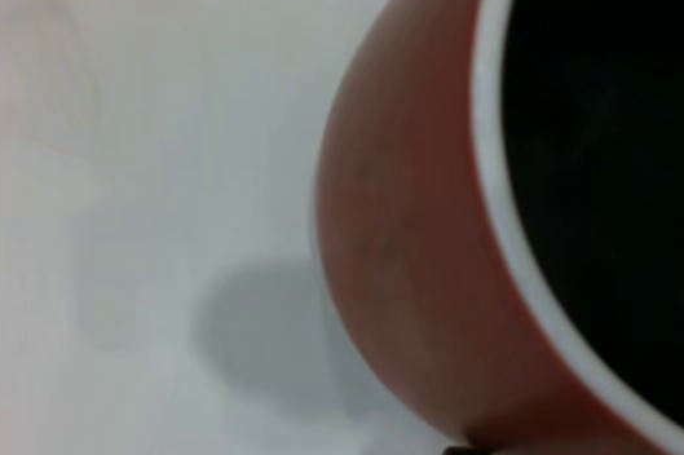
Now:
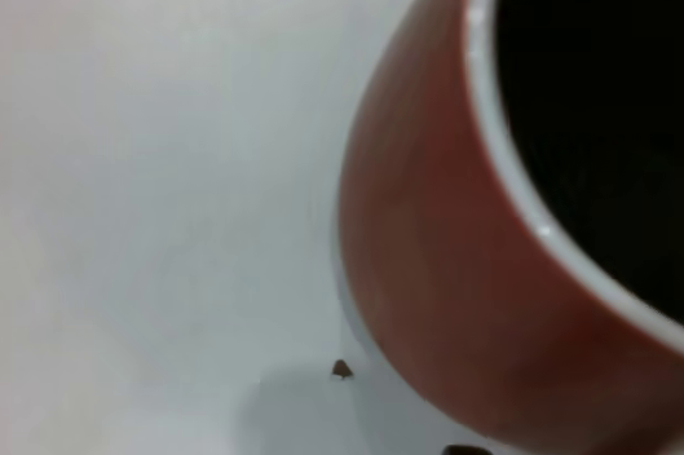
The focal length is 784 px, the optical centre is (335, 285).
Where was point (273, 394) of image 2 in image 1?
out of view
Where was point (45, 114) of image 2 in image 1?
out of view
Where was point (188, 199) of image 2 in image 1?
out of view
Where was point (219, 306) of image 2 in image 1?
out of view
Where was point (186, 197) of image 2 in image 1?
out of view
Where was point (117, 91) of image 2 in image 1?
out of view
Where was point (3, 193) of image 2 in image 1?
out of view
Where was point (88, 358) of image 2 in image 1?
out of view
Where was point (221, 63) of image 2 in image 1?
out of view
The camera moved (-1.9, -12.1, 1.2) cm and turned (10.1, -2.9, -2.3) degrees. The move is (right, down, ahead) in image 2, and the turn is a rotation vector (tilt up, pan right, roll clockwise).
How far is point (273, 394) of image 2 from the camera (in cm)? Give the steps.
In image 1: out of view, so can't triangulate
Depth ≈ 17.1 cm
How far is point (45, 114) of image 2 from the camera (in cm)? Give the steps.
In image 1: out of view, so can't triangulate
Depth ≈ 17.5 cm
